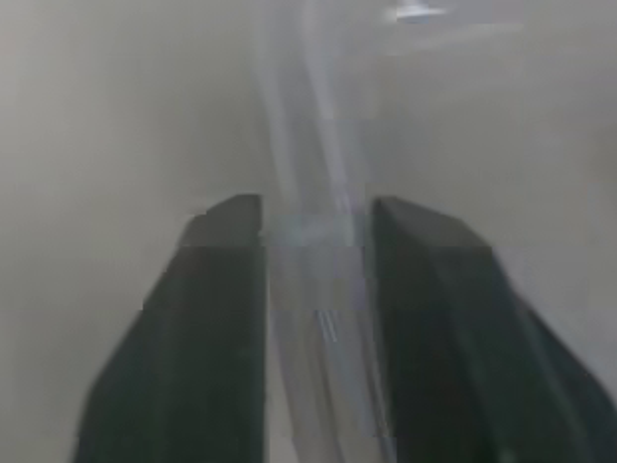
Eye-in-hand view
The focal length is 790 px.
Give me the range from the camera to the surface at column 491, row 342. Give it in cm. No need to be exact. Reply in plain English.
That's 7 centimeters.

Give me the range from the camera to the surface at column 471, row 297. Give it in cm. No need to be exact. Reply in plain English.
That's 7 centimeters.

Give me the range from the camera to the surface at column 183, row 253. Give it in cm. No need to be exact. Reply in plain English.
That's 8 centimeters.

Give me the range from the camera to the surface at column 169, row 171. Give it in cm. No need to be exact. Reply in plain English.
That's 12 centimeters.

